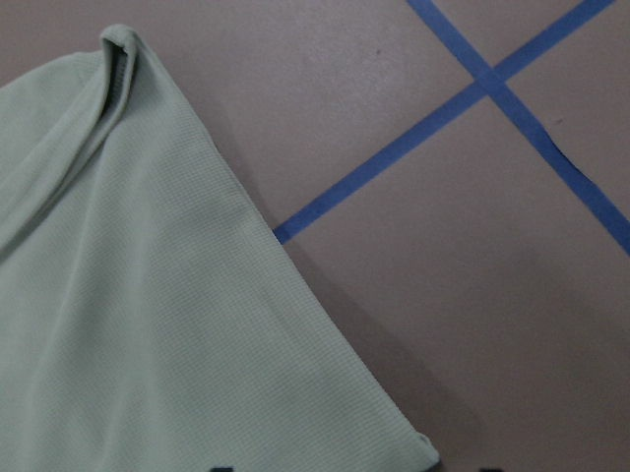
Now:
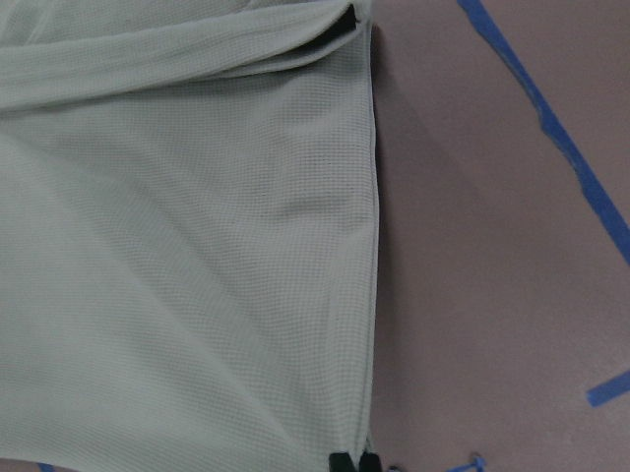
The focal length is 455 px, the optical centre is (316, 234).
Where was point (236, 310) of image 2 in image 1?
out of view
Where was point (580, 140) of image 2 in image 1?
out of view
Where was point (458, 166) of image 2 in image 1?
out of view
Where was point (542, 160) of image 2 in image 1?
out of view
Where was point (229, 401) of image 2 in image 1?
out of view
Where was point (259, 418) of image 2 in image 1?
out of view
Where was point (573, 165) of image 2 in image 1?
out of view
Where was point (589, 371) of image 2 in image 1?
out of view
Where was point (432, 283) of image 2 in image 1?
out of view
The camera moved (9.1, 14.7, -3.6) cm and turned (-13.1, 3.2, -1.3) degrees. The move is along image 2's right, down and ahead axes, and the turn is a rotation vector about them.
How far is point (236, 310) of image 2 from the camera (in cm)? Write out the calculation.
In image 1: out of view, so can't triangulate
Estimated depth ≈ 25.2 cm
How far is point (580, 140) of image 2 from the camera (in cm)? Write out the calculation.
In image 1: out of view, so can't triangulate
Estimated depth ≈ 24.0 cm
